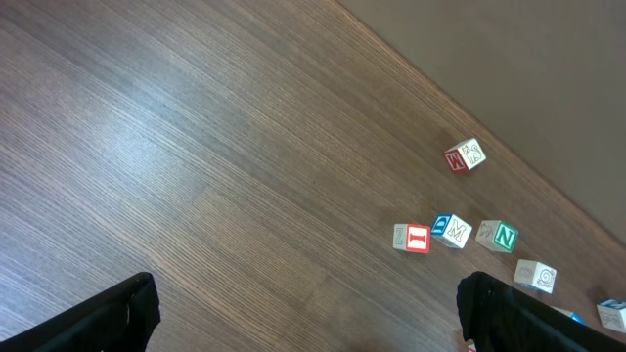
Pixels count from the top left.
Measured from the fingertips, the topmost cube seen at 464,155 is 13.7 inches away.
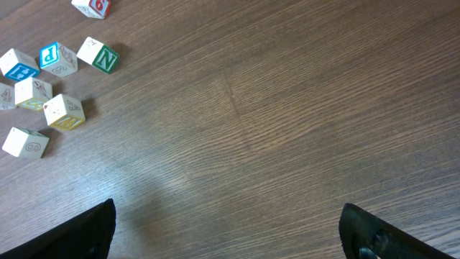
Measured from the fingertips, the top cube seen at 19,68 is 15.3 inches away.
